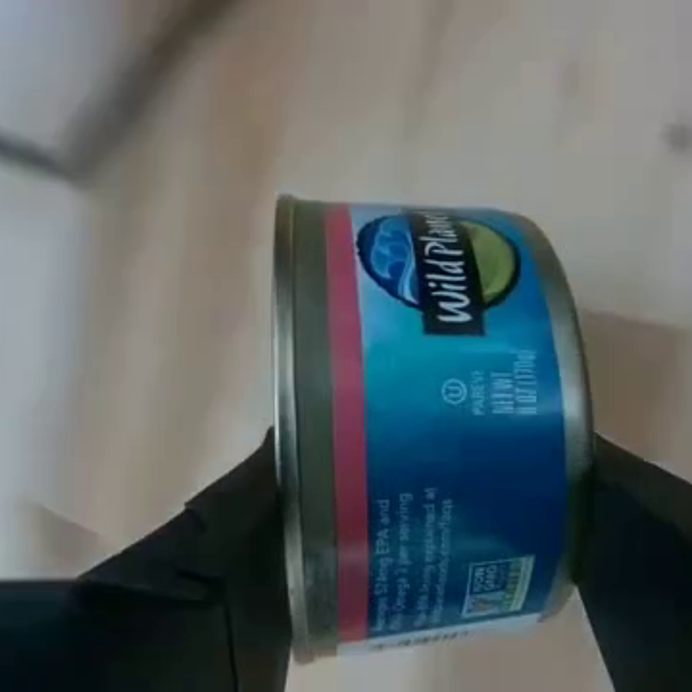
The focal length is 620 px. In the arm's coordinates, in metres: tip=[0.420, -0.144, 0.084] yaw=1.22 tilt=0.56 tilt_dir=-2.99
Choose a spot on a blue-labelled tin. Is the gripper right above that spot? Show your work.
Blue-labelled tin: pixel (429, 433)
Spot straight below the gripper: (430, 461)
Gap right in the image ≈ 0.006 m
Gap up in the image ≈ 0.004 m
Image right, in the arm's axes = (cos(yaw), sin(yaw)) = (cos(1.22), sin(1.22)) = (0.344, 0.939)
Image up, in the arm's axes = (-sin(yaw), cos(yaw)) = (-0.939, 0.344)
Move = gap right · image right + gap up · image up = 0.006 · (0.344, 0.939) + 0.004 · (-0.939, 0.344) = (-0.002, 0.007) m
Target = tip + move = (0.420, -0.144) + (-0.002, 0.007) = (0.418, -0.137) m
Distance to move = √((-0.002)² + 0.007²) = 0.007 m
Lined up (within 0.02 m)? 0.007 < 0.02, so yes
